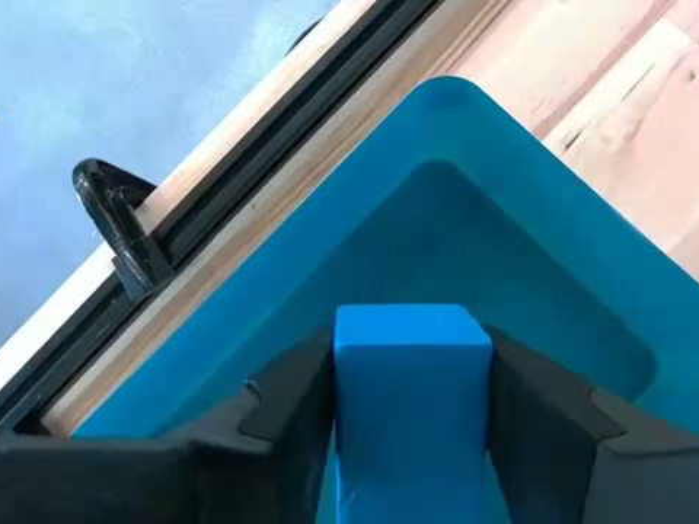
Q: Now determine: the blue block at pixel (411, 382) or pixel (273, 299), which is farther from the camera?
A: Looks like pixel (273, 299).
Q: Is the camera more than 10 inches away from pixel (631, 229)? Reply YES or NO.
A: NO.
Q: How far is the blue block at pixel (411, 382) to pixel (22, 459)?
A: Straight line: 2.6 inches.
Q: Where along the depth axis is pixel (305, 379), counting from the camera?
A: 3.0 inches from the camera.
